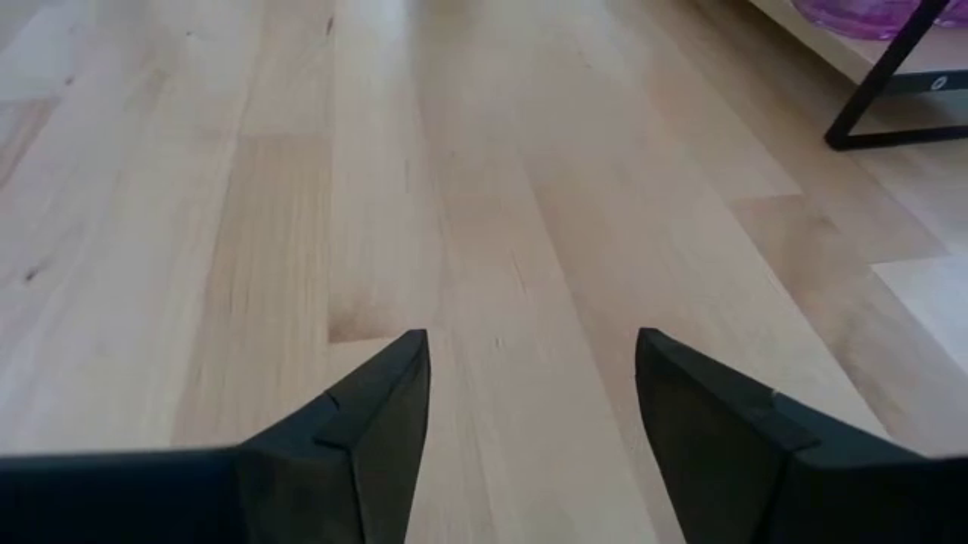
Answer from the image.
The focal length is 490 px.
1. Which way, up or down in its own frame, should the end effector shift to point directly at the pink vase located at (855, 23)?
up
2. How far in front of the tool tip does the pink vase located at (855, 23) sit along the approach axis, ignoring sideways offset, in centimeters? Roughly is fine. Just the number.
21
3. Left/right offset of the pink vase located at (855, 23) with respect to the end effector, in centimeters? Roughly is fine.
right: 19
